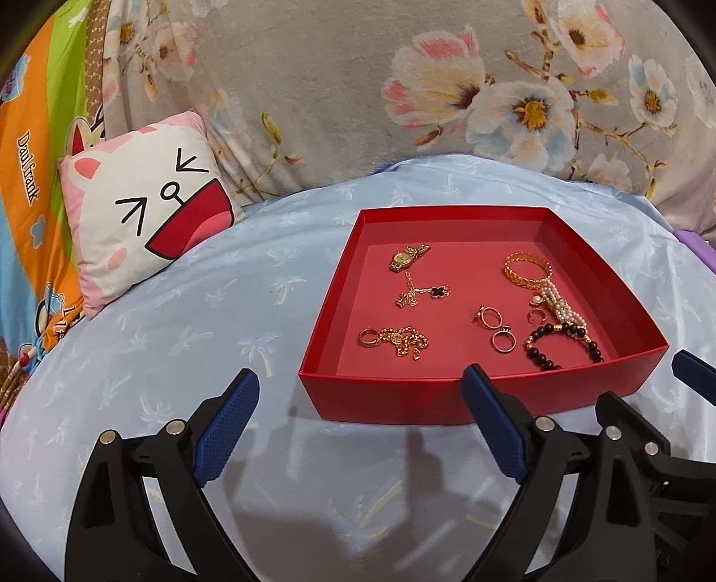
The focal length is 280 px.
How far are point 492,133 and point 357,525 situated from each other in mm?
539

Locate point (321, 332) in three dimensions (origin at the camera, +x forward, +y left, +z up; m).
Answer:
(0.168, 0.023, -0.026)

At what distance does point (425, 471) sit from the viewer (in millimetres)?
123

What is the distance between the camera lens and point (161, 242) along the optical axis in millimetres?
370

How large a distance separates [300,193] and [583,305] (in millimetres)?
492

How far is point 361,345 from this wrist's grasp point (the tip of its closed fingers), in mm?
81

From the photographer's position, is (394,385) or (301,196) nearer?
(394,385)

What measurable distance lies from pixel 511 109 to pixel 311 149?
1.229 ft

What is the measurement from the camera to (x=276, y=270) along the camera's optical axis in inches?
13.04

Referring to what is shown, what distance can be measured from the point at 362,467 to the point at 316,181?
0.506 m

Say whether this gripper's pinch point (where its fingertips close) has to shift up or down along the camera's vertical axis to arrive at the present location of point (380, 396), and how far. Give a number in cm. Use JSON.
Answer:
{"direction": "down", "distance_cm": 1.9}

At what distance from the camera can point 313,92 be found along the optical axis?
387mm

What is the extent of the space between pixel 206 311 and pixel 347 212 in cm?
25.5

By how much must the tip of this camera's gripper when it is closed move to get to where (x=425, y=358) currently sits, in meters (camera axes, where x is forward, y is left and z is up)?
(0.061, -0.049, -0.015)

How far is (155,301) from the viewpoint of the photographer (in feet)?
1.027

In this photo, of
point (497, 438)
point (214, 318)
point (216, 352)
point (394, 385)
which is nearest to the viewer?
point (497, 438)

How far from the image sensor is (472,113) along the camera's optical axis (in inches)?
14.43

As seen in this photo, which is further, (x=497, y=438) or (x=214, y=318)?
(x=214, y=318)

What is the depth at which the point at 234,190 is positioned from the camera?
0.564 meters

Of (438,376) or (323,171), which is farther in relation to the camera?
(323,171)

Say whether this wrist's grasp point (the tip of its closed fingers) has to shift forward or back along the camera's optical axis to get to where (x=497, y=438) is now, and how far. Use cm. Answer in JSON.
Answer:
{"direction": "back", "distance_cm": 5.8}

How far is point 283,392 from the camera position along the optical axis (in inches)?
7.13

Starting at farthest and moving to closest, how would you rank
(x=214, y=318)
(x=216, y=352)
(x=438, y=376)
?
(x=214, y=318)
(x=216, y=352)
(x=438, y=376)

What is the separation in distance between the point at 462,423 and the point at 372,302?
139 millimetres

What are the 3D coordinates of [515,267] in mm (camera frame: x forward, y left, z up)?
(266, -172, 25)

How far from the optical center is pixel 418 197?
405 mm

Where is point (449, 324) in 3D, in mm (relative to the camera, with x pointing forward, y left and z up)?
(215, -74, -28)
